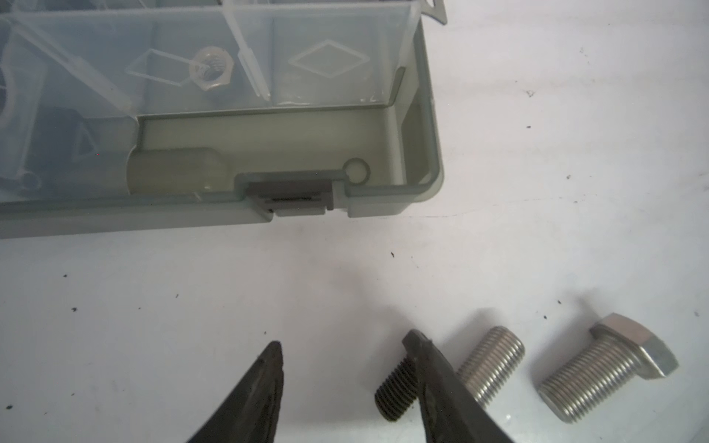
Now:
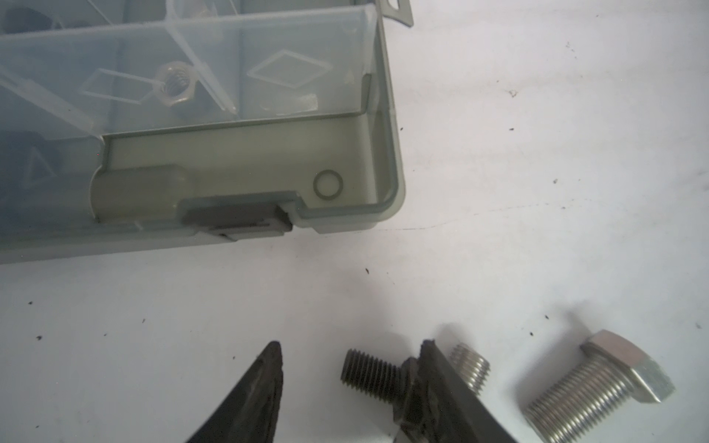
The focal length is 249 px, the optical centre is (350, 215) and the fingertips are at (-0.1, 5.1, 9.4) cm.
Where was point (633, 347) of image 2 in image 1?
[642, 328]
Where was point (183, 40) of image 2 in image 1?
[236, 25]
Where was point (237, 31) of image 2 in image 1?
[272, 20]
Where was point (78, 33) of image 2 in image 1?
[130, 14]
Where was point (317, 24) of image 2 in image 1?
[364, 17]
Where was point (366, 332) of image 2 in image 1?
[391, 313]
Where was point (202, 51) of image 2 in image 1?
[248, 37]
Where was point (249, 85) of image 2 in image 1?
[281, 73]
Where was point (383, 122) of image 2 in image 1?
[421, 111]
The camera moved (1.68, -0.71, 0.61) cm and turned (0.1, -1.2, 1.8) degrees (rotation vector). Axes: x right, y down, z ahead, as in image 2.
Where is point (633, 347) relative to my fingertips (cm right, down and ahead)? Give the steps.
Match in image 1: (642, 328)
Lens distortion: small
With the camera's turn undone = (642, 328) rotated by (-0.1, 1.2, -1.8) degrees = (658, 322)
Disparity in x = 658 − 633 = 25 px
Pixels from centre = 658 − 350 = 308 px
Depth = (focal length × move right − pixels from centre × move ahead) ÷ disparity = (249 × 1.68 − 308 × 0.61) ÷ 25 = (418.32 − 187.88) ÷ 25 = 230.44 ÷ 25 = 9.2 cm
Right of the camera ≈ 10.5 cm
Down from the camera ≈ 4.6 cm
Offset = (right, down, depth) − fingertips = (10.5, 4.6, 9.2) − (-0.1, 5.1, 9.4) = (10.6, -0.5, -0.2) cm
Between the fingers? no
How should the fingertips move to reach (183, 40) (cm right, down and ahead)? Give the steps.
Match in image 1: (236, 25)
Lens distortion: small
With the camera's turn undone = (236, 25) rotated by (-0.1, 1.2, -1.8) degrees = (237, 31)
Disparity in x = 237 − 183 = 54 px
Pixels from centre = 237 − 350 = -113 px
Depth = (focal length × move right − pixels from centre × move ahead) ÷ disparity = (249 × 1.68 − (-113) × 0.61) ÷ 54 = (418.32 − (-68.93)) ÷ 54 = 487.25 ÷ 54 = 9.0 cm
Right of the camera ≈ -6.1 cm
Down from the camera ≈ -5.9 cm
Offset = (right, down, depth) − fingertips = (-6.1, -5.9, 9.0) − (-0.1, 5.1, 9.4) = (-6.0, -11.0, -0.4) cm
Between the fingers? no
